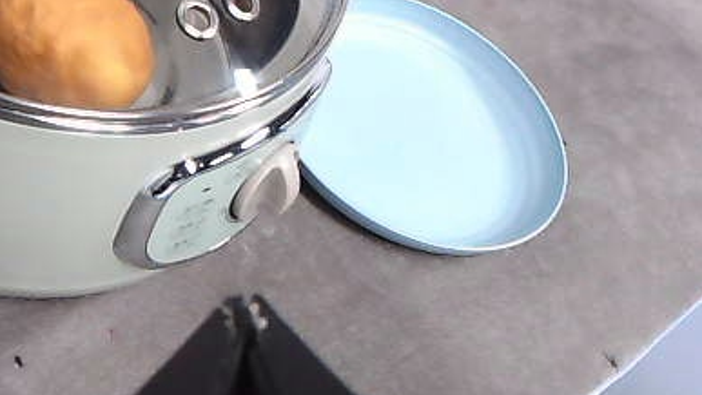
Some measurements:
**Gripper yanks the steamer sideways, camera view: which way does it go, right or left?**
right

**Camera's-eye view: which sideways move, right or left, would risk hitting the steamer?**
left

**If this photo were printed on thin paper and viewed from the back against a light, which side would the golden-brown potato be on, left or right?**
right

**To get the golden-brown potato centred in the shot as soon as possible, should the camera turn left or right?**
left

